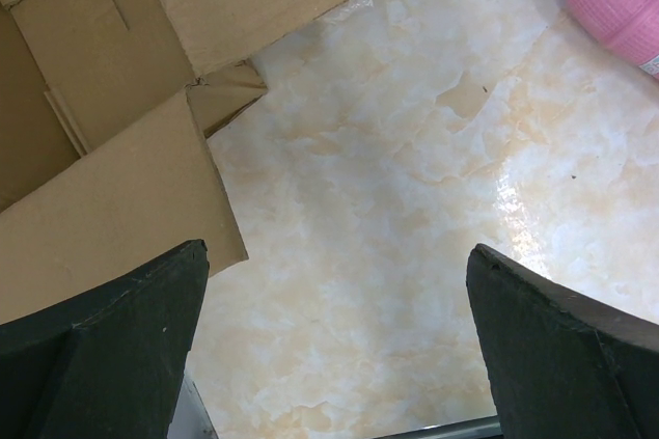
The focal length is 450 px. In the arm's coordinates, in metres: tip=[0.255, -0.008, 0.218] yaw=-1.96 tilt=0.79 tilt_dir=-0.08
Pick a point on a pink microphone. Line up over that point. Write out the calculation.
Pink microphone: pixel (631, 7)
Spot straight below the gripper: (411, 189)
Offset right in the picture ≈ 0.126 m
Offset up in the picture ≈ 0.111 m
Picture right, in the arm's axes = (cos(yaw), sin(yaw)) = (cos(-1.96), sin(-1.96)) = (-0.379, -0.925)
Picture up, in the arm's axes = (-sin(yaw), cos(yaw)) = (0.925, -0.379)
Move = offset right × picture right + offset up × picture up = 0.126 × (-0.379, -0.925) + 0.111 × (0.925, -0.379) = (0.055, -0.159) m
New position = tip + move = (0.255, -0.008) + (0.055, -0.159) = (0.310, -0.167) m
Distance to move = √(0.055² + (-0.159)²) = 0.168 m
Already lined up (within 0.02 m)? 0.168 ≥ 0.02, so no
